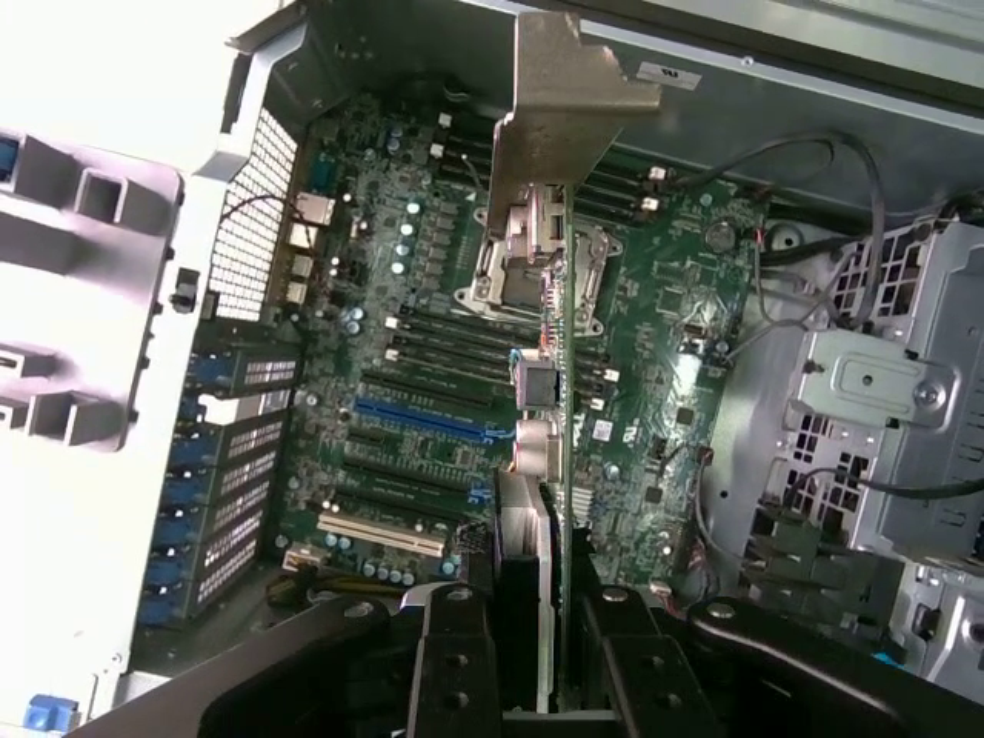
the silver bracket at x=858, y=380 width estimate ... 48 mm
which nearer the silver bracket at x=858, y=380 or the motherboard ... The silver bracket
